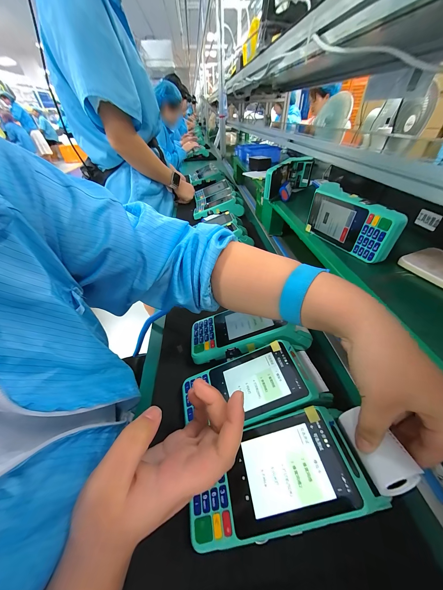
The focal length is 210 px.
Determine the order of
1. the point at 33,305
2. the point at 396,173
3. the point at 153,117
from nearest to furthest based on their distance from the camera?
the point at 33,305 → the point at 396,173 → the point at 153,117

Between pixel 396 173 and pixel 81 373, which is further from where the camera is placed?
pixel 396 173

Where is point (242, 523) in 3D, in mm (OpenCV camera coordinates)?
(17, 183, 164)

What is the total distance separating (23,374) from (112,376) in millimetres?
84

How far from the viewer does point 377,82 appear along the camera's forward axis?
2.351 ft

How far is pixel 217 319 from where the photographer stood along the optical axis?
0.327 metres

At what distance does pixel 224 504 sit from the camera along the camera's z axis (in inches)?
6.89

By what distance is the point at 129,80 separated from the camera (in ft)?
1.724

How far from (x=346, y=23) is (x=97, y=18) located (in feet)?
1.739

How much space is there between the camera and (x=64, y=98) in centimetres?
56.6

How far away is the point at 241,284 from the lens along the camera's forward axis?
0.724ft

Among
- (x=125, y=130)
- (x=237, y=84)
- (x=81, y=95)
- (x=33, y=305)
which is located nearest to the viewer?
(x=33, y=305)

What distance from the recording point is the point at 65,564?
0.124m

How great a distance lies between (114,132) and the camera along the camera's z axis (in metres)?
0.576

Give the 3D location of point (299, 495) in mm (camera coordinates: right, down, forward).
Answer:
(63, 161, 164)

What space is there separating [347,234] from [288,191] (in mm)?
283

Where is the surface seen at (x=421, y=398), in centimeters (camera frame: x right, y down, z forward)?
(13.9, 7.2, 14.2)

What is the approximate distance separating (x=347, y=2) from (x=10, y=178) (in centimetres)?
44.3

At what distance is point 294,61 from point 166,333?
2.088 feet

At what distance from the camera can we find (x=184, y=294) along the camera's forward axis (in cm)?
24.1

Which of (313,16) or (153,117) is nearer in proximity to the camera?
(313,16)

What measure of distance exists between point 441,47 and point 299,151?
0.311 metres

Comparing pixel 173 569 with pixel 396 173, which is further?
pixel 396 173
